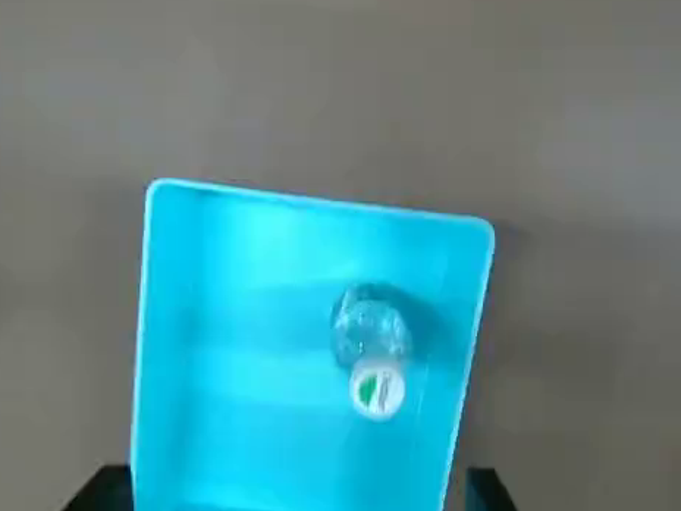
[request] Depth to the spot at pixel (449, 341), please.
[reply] 454 millimetres.
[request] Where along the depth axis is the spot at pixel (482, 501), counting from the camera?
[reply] 117 millimetres.
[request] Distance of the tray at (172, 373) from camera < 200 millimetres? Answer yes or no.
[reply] No.
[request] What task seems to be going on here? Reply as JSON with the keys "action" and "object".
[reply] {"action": "picking up or placing", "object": "clear bottle"}
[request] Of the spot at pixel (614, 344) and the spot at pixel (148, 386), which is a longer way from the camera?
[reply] The spot at pixel (614, 344).
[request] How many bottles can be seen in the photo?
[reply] There is one bottle.
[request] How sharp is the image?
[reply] Soft and slightly blurry
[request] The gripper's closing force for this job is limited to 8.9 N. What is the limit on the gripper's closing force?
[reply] The closing force is limited to 8.9 N.
